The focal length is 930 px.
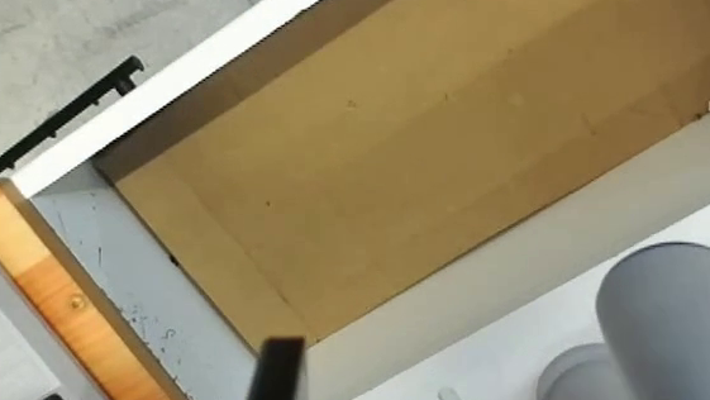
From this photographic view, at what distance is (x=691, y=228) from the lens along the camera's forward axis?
36.9 cm

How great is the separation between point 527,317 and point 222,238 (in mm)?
178

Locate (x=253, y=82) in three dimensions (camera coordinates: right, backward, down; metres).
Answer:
(-0.049, -0.463, -0.057)

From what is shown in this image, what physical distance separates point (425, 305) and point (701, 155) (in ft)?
0.494

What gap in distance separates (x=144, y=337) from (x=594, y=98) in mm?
245

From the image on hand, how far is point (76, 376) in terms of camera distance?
1.350 ft

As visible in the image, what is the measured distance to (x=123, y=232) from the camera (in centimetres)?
46.8

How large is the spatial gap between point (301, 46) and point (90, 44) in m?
0.559

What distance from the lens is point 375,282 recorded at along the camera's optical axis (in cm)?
49.8

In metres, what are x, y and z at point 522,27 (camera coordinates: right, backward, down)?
(0.080, -0.446, -0.082)

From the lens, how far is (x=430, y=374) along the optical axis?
403mm

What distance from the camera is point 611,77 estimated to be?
453 millimetres

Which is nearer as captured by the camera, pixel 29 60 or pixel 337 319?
pixel 337 319

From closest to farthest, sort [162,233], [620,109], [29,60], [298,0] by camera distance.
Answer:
[298,0] → [620,109] → [162,233] → [29,60]

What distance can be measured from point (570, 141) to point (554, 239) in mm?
59

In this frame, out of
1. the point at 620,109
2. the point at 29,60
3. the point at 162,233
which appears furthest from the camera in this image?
the point at 29,60

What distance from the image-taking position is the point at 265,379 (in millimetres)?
133

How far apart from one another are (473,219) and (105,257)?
7.25 inches

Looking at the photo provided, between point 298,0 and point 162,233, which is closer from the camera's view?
point 298,0

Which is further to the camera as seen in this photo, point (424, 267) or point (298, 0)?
point (424, 267)

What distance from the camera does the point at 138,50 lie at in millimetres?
950

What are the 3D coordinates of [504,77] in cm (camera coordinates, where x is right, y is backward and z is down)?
(7.3, -45.5, -5.9)

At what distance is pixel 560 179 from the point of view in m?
0.472
